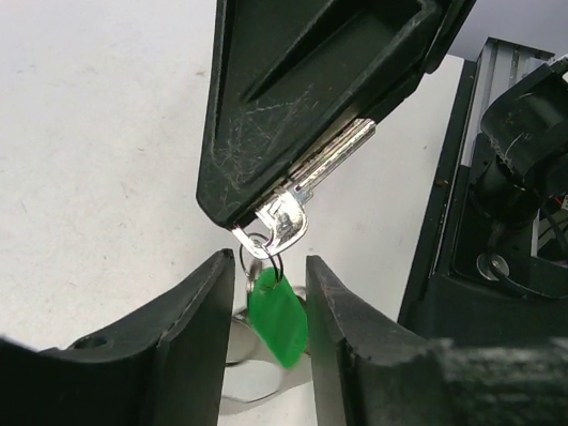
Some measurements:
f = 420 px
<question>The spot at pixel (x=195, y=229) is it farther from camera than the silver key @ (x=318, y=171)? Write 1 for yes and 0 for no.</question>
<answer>1</answer>
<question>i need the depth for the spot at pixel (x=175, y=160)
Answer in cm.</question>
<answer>The spot at pixel (x=175, y=160) sits about 46.2 centimetres away.</answer>
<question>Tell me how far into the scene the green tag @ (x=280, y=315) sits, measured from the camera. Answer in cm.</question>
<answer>The green tag @ (x=280, y=315) sits about 14.2 centimetres away.</answer>
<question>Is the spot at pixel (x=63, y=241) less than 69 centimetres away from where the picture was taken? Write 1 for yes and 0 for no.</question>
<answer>1</answer>
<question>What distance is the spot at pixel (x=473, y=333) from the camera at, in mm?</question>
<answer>About 361 millimetres.</answer>
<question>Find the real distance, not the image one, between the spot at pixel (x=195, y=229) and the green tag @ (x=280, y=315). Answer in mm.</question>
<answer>Estimated: 285 millimetres.</answer>
